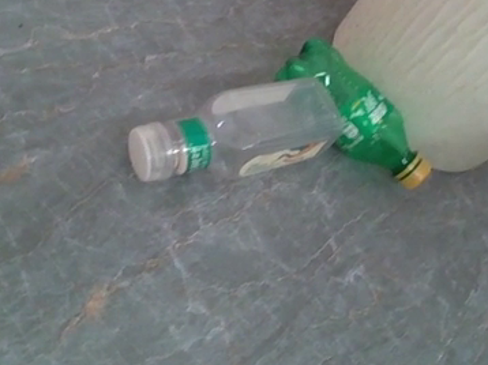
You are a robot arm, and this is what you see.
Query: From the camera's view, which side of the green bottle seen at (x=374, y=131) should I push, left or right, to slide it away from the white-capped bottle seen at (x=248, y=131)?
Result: left
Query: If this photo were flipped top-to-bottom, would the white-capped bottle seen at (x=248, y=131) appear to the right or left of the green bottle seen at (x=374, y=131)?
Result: left
